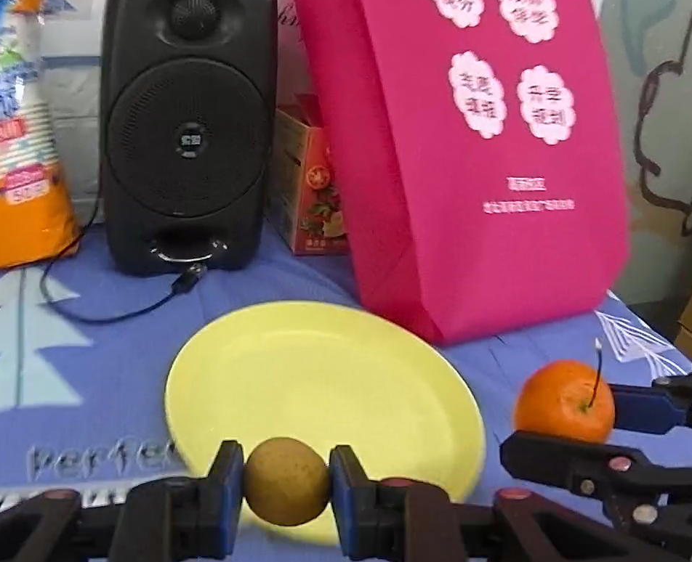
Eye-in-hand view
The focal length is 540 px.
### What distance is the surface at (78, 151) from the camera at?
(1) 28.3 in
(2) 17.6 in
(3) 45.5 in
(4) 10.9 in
2

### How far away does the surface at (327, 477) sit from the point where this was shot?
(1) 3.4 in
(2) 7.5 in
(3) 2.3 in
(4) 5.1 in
4

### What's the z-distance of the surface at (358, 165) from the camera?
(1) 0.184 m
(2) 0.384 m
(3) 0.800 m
2

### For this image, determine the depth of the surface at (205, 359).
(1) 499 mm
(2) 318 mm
2

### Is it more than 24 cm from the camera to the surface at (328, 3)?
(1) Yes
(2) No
1

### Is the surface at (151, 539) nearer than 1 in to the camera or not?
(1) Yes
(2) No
2

